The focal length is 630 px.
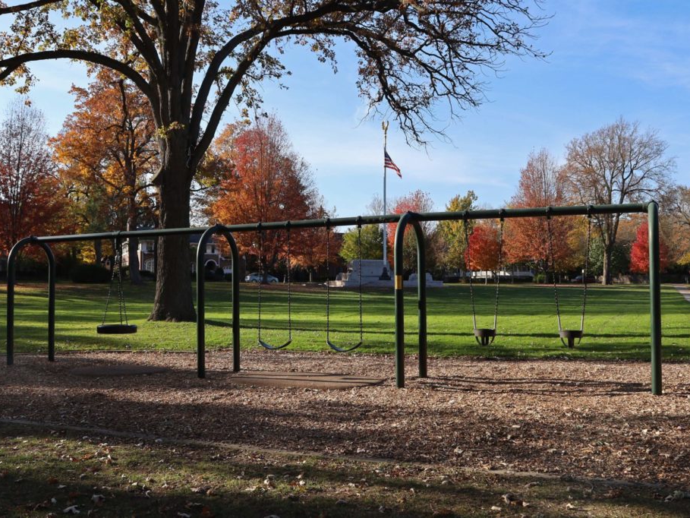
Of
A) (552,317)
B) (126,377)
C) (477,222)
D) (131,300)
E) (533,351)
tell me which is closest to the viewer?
(126,377)

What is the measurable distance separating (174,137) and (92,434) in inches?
455

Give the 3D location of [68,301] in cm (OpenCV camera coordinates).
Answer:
(-1276, 195, 2886)

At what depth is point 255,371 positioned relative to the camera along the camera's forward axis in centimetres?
956

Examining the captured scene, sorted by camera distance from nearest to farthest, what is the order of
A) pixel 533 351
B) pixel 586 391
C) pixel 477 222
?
pixel 586 391
pixel 533 351
pixel 477 222

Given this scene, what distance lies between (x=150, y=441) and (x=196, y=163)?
12.1 m

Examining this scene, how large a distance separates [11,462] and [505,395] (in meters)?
5.07

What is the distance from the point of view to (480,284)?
59183mm

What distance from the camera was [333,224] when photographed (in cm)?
917

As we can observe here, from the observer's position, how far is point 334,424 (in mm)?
6023

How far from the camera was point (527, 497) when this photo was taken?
4087 mm

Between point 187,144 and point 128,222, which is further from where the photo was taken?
point 128,222

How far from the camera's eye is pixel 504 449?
5140 millimetres

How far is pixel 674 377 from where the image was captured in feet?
27.3

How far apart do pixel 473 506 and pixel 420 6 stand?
1302cm

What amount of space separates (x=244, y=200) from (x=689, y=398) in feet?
115

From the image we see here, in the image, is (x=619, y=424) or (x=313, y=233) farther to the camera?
(x=313, y=233)

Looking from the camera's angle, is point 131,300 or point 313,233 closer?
point 131,300

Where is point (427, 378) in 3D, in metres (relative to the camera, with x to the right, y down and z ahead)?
(1.12, 1.62, 8.52)

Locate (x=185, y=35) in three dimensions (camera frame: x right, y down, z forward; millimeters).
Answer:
(-4222, -5918, 16583)

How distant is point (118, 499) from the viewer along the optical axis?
414 cm

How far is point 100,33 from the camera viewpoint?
55.1 feet

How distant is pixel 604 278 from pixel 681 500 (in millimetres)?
55540
